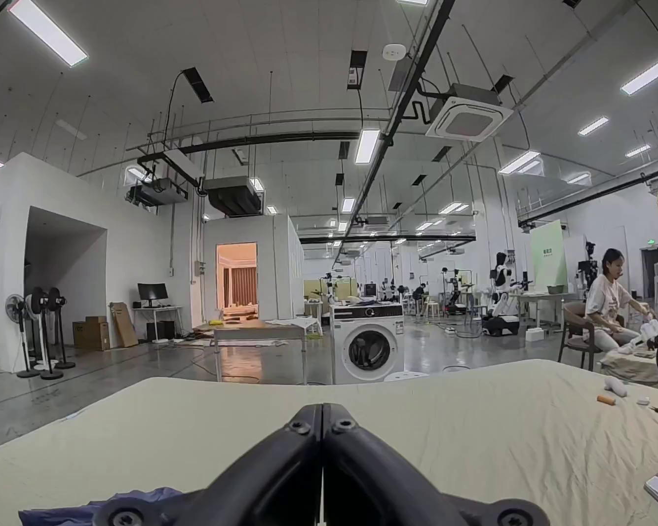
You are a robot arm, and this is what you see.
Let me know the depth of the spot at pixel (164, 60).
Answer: Depth: 148.6 in.
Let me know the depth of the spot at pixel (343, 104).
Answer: Depth: 233.8 in.
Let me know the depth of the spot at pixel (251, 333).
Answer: Depth: 81.2 in.
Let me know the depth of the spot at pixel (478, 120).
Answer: Depth: 131.6 in.
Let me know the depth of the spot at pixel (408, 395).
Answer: Depth: 36.3 in.
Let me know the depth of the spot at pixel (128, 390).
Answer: Depth: 34.2 in.
